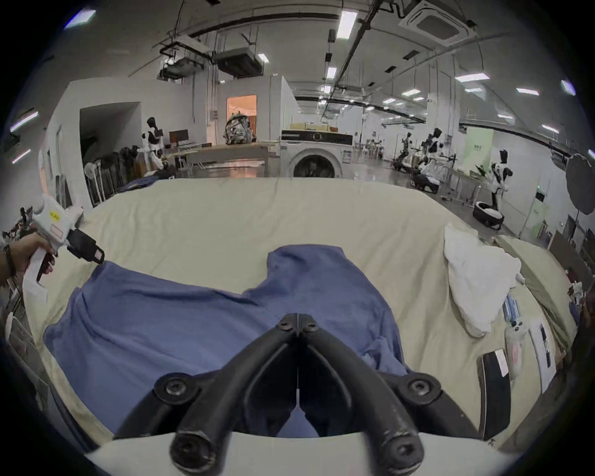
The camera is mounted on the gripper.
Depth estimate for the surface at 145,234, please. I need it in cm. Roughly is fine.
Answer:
Around 39 cm
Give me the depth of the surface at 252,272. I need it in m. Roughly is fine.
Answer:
Around 0.31 m
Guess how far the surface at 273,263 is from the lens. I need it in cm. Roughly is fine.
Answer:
Around 32 cm
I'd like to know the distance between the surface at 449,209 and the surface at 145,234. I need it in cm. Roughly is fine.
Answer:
Around 401 cm
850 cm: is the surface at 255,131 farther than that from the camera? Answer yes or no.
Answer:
No
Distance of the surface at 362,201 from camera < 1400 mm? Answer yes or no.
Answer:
Yes
